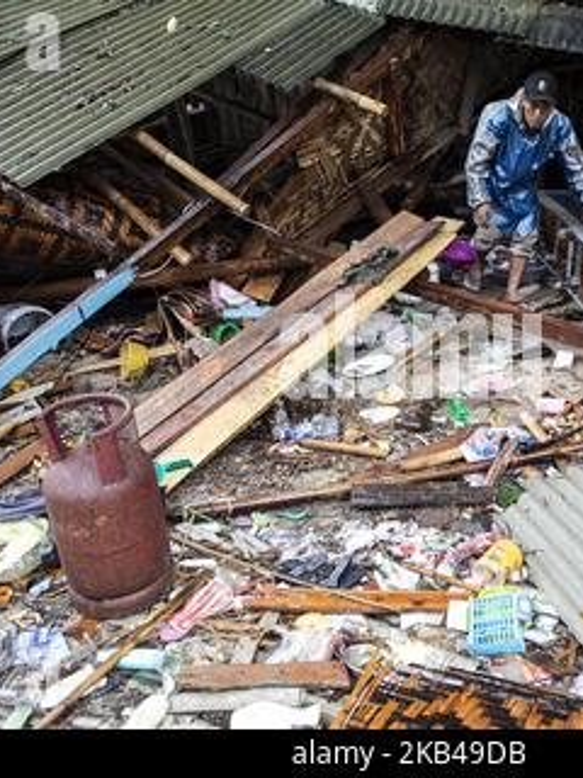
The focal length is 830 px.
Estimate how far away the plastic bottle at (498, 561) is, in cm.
431.6
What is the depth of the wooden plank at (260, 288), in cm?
709.2
